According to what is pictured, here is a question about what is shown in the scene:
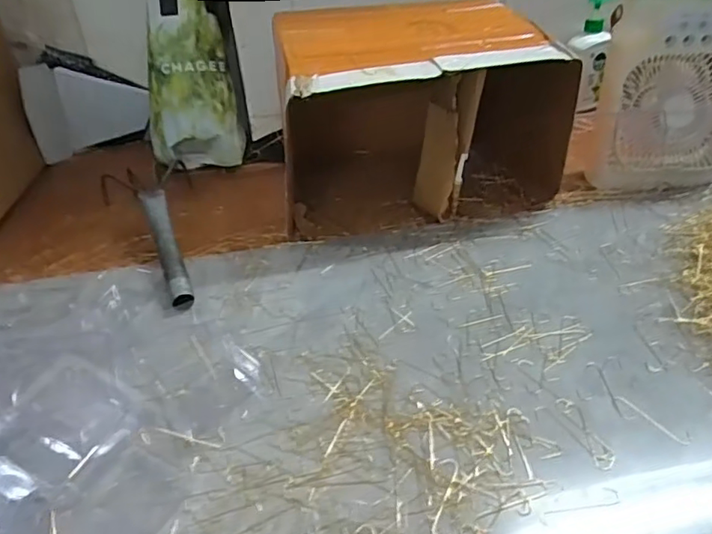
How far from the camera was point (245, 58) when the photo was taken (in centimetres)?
84.5

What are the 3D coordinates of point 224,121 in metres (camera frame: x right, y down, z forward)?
(-0.196, -0.218, 0.851)

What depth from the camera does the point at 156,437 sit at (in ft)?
1.52

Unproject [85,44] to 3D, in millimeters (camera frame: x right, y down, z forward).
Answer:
(-438, -361, 928)

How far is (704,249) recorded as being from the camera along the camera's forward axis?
0.59 meters

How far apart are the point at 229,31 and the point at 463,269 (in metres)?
0.50

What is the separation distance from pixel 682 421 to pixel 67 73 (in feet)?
3.12

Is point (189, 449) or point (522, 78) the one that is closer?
point (189, 449)

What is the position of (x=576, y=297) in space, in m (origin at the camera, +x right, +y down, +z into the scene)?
(0.234, 0.033, 0.590)

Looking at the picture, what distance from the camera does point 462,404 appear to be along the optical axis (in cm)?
47.9

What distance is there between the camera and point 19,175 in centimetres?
87.1

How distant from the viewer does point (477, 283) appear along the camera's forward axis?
61.3 cm

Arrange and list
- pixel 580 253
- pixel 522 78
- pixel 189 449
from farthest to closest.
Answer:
pixel 522 78 > pixel 580 253 > pixel 189 449

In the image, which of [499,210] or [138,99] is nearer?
[499,210]

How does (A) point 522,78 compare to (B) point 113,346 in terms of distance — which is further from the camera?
(A) point 522,78

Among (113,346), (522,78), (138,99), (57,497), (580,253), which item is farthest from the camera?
(138,99)

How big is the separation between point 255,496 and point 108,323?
0.26 metres

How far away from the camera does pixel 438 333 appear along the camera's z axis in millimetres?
552

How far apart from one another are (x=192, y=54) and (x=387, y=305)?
0.48 metres

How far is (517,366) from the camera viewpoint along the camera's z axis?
1.681ft

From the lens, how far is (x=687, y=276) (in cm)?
58.3

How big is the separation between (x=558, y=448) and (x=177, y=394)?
1.059 ft

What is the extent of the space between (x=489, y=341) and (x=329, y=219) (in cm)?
29.4
